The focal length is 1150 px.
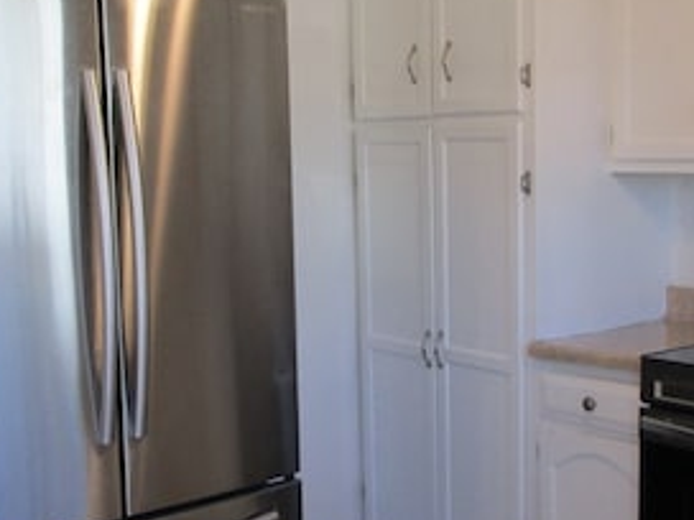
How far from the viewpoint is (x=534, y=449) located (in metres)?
3.26

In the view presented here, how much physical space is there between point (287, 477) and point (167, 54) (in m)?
0.99

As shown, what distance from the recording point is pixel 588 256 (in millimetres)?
3344

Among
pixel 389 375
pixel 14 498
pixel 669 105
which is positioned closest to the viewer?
pixel 14 498

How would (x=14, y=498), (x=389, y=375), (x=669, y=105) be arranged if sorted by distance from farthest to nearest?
(x=389, y=375) > (x=669, y=105) > (x=14, y=498)

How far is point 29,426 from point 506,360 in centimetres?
150

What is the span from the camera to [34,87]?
2243 millimetres

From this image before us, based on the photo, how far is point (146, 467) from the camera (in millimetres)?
2398

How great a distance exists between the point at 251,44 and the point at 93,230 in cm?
55

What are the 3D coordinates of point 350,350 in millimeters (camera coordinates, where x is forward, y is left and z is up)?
(3903, -14, -309)

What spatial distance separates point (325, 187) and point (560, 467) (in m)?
1.23

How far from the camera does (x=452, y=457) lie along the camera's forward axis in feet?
11.6

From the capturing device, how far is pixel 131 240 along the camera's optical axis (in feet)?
7.72

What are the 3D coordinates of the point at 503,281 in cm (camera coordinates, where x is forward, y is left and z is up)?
(328, -45, -6)

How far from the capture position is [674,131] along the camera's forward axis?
10.3 ft

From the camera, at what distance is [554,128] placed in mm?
3217

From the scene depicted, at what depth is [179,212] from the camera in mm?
2441

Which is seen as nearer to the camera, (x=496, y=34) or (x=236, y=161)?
(x=236, y=161)

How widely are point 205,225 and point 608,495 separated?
4.47 ft

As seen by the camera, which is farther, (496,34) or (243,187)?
(496,34)

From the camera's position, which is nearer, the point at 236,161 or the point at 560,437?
the point at 236,161

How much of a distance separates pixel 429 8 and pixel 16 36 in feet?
5.10

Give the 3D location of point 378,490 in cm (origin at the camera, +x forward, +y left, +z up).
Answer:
(384, -11, -78)
